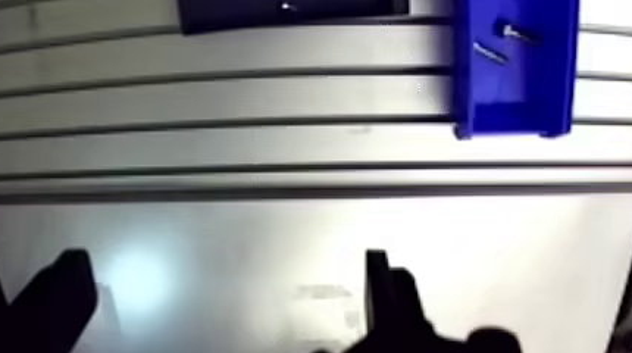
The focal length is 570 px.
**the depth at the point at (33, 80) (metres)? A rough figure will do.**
0.55 m

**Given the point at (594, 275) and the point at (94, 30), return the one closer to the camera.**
the point at (94, 30)

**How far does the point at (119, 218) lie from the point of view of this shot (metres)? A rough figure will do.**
0.60 m

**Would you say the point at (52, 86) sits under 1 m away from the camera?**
yes

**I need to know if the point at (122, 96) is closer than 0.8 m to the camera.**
yes

